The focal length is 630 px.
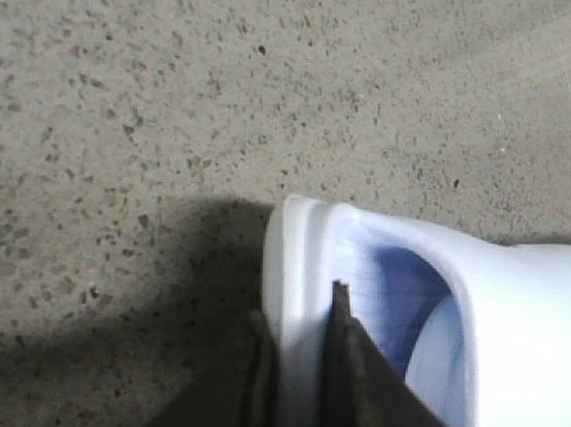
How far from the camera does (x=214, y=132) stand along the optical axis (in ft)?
0.553

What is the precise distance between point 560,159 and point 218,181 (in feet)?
0.793

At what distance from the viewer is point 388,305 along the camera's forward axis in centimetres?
17.0

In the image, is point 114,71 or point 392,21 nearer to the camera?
point 114,71

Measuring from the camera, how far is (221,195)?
16.5 cm

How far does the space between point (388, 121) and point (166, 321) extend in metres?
0.122

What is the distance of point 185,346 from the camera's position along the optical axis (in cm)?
14.6

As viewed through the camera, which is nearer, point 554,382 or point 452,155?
point 554,382

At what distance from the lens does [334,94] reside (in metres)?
0.210

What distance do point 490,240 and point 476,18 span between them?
0.115m

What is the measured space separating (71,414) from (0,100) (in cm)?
6.4

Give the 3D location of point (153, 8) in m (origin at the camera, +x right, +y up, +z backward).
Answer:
(-0.034, 0.053, -0.164)

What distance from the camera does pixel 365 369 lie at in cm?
9.6

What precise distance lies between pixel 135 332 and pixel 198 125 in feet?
0.187

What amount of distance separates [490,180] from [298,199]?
0.518 ft

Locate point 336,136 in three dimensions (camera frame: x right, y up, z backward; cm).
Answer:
(1.7, 2.5, -20.5)

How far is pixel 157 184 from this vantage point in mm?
152

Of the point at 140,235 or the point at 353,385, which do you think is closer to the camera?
the point at 353,385

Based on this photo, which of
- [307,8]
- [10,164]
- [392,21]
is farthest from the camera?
[392,21]

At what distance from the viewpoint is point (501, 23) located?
1.074 feet

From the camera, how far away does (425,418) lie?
0.084 metres

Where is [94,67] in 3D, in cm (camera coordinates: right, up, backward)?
(-4.4, 3.4, -14.7)

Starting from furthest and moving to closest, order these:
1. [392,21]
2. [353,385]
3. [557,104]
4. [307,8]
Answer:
1. [557,104]
2. [392,21]
3. [307,8]
4. [353,385]
